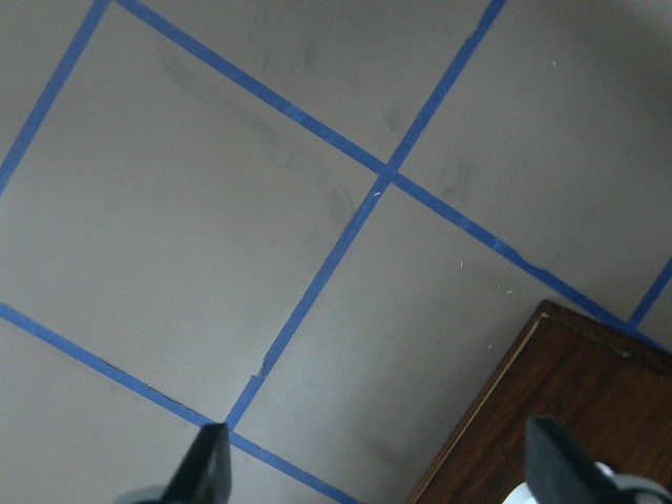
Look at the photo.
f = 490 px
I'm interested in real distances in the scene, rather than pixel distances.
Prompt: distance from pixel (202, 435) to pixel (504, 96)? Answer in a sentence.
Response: The straight-line distance between pixel (202, 435) and pixel (504, 96) is 33.1 cm.

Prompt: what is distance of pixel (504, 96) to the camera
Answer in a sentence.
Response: In camera coordinates, pixel (504, 96) has a depth of 37.0 cm.

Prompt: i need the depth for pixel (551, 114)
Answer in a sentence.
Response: From the lens, pixel (551, 114) is about 37.4 cm away.

